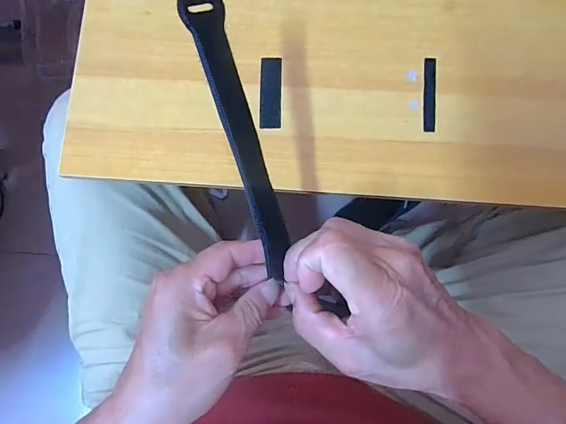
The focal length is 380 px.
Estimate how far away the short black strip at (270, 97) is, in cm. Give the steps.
Edges: (270, 57), (270, 129)
True size ≈ 6.6 cm
Size in pixels = 129 − 57 = 72 px
Depth = focal length × true size ÷ size in pixels = 380 × 6.6 ÷ 72 = 34.8 cm
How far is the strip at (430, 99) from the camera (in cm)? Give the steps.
Edges: (430, 58), (428, 132)
True size ≈ 6.8 cm
Size in pixels = √((430 − 428)² + (132 − 58)²) = 74 px
Depth = focal length × true size ÷ size in pixels = 380 × 6.8 ÷ 74 = 34.9 cm
